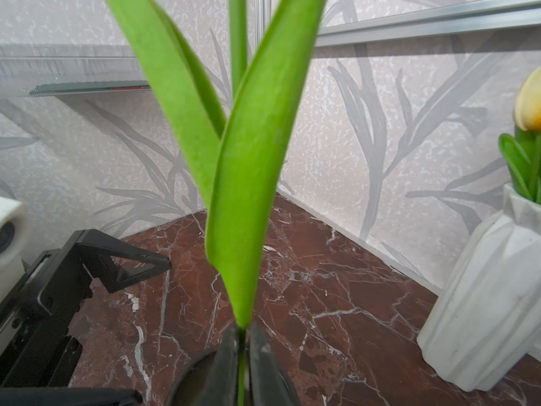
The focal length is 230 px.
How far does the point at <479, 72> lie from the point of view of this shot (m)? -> The depth is 0.363 metres.
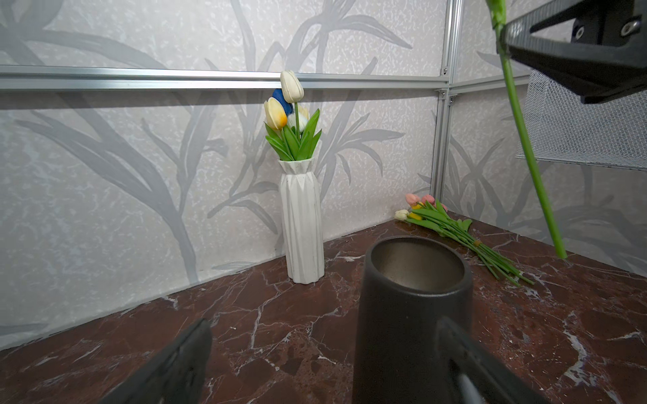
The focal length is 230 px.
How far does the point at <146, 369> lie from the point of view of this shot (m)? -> The depth is 0.067 metres.
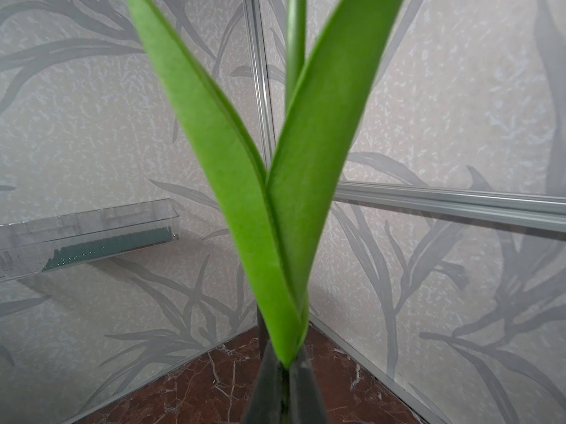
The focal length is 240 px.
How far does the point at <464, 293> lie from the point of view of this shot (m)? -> The depth is 0.373 metres.
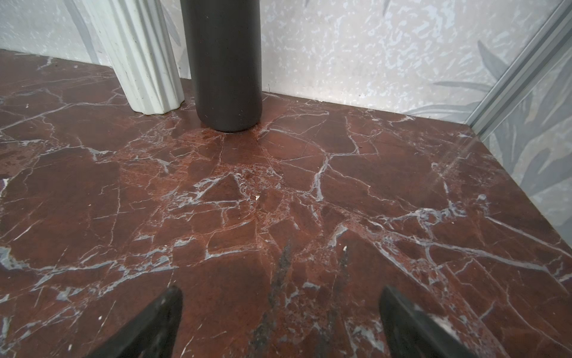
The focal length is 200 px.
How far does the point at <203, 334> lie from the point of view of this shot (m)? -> The depth is 0.143 metres.
